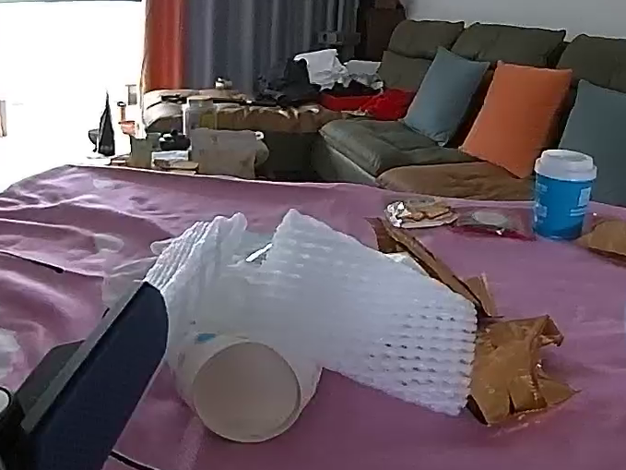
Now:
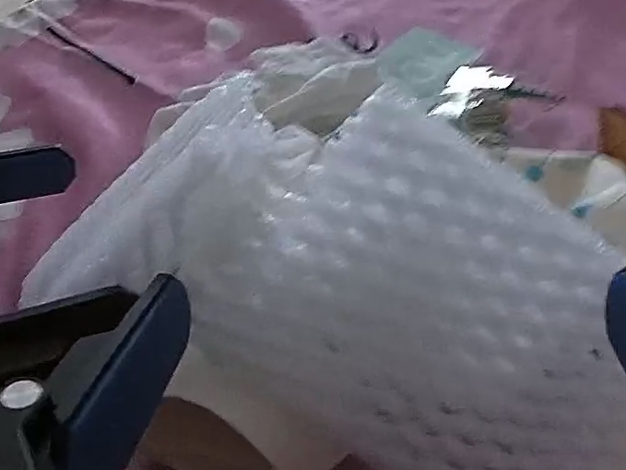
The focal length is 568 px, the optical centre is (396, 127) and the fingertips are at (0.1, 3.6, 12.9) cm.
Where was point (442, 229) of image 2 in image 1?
[334, 262]
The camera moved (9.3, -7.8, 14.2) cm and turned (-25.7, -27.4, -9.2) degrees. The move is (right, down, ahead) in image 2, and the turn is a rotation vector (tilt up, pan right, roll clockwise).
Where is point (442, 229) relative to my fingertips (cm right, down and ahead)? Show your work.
Match in image 1: (334, 262)
Lens distortion: small
With the camera's turn undone = (334, 262) rotated by (25.7, 27.4, 9.2) degrees = (619, 10)
Disparity in y = 10 - 229 = -219 px
Pixels from centre = 10 - 127 = -117 px
Depth = (focal length * move down - pixels from centre * move ahead) / disparity = (568 * (-7.8) - (-117) * 14.2) / (-219) = (-4430.4 - (-1661.4)) / (-219) = -2769 / (-219) = 12.6 cm
Right of the camera = (x - centre x) * depth / focal length = (442 - 396) * 12.6 / 568 = 1.0 cm
Down from the camera = (y - centre y) * depth / focal length = (229 - 127) * 12.6 / 568 = 2.3 cm
From the fingertips = (right, down, depth) - fingertips = (1.0, 2.3, 12.6) - (0.1, 3.6, 12.9) = (0.9, -1.3, -0.3) cm
Between the fingers? maybe
